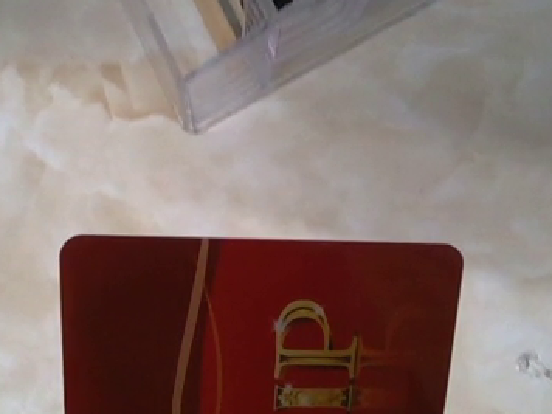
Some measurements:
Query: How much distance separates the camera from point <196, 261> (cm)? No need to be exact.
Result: about 8 cm
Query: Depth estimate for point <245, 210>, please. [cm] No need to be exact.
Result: about 22 cm
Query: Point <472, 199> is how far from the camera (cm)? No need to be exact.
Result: about 20 cm
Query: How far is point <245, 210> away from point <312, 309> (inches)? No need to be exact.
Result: about 5 in
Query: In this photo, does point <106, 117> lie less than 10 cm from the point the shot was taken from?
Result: no
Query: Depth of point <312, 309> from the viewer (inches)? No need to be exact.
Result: about 3 in
